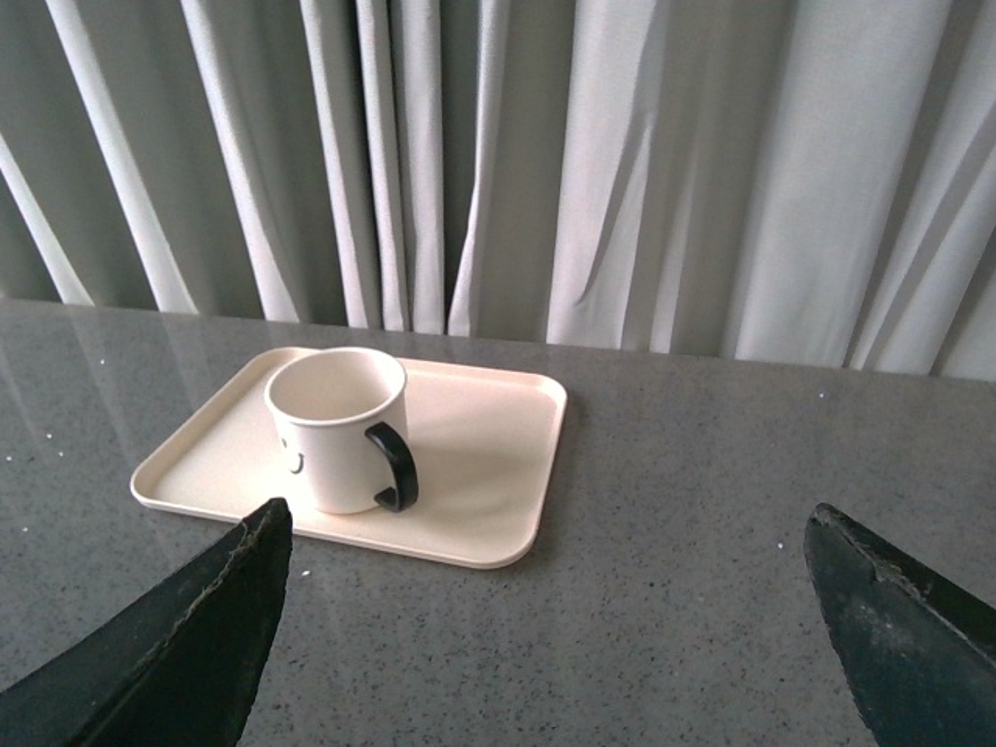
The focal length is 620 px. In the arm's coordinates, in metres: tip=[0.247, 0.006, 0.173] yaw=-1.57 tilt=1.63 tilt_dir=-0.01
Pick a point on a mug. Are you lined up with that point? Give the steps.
Mug: pixel (336, 397)
Where the gripper would land if lowered vertically: below the picture
Offset right in the picture ≈ -0.130 m
Offset up in the picture ≈ 0.325 m
Picture right, in the arm's axes = (cos(yaw), sin(yaw)) = (cos(-1.57), sin(-1.57)) = (0.001, -1.000)
Picture up, in the arm's axes = (-sin(yaw), cos(yaw)) = (1.000, 0.001)
Move = offset right * picture right + offset up * picture up = -0.130 * (0.001, -1.000) + 0.325 * (1.000, 0.001) = (0.325, 0.130) m
Goal = tip + move = (0.247, 0.006) + (0.325, 0.130) = (0.572, 0.136) m
Length of the move = sqrt(0.325^2 + 0.130^2) = 0.350 m
Lined up (within 0.02 m)? 0.350 >= 0.02, so no
